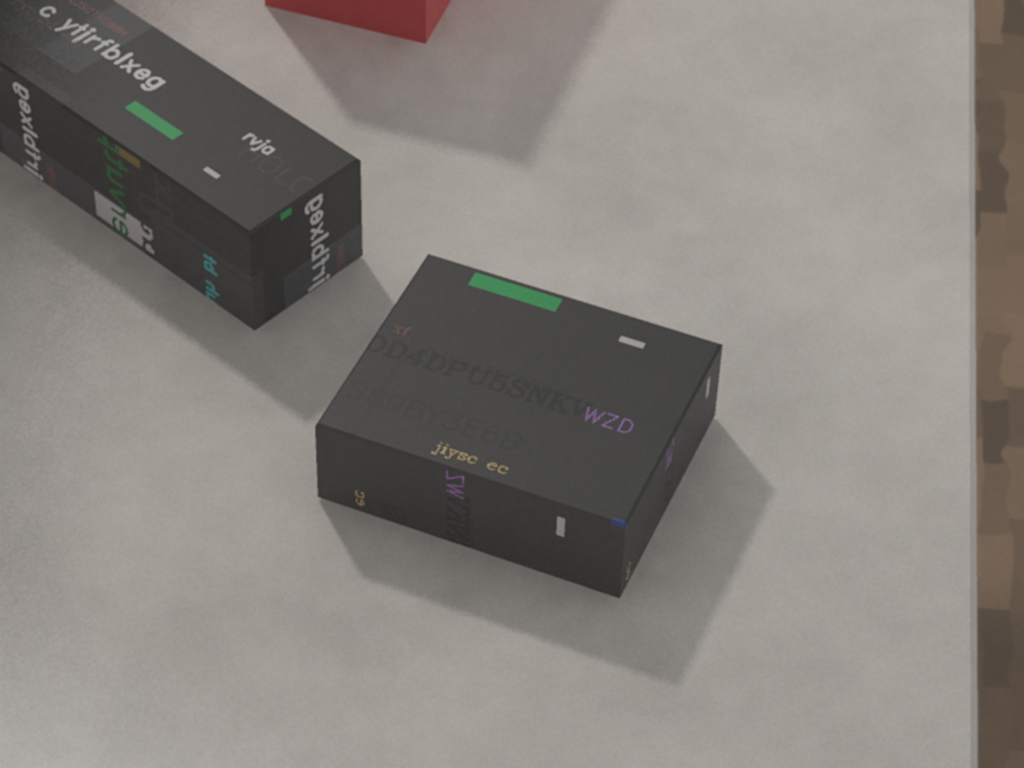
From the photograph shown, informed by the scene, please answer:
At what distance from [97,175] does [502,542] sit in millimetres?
169

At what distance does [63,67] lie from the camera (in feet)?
2.627

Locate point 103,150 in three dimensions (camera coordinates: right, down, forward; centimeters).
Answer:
(-11.3, -6.5, 78.6)

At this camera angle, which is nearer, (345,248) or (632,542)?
(632,542)

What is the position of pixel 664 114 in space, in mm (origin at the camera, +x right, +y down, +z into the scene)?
(46, -81, 850)

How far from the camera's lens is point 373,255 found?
80.4cm

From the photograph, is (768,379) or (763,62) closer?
(768,379)

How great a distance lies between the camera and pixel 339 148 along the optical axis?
2.556 ft

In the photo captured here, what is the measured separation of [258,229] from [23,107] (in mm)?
94

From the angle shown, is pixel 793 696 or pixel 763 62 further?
pixel 763 62

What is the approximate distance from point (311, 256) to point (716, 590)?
0.498ft

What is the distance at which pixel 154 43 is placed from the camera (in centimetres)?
80.9

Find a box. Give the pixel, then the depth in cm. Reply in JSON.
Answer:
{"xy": [519, 423], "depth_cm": 72.0}

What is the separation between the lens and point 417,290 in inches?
29.66

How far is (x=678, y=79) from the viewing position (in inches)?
33.91

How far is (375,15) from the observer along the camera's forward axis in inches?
34.22

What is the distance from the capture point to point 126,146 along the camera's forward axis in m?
0.778

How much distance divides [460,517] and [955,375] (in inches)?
5.89
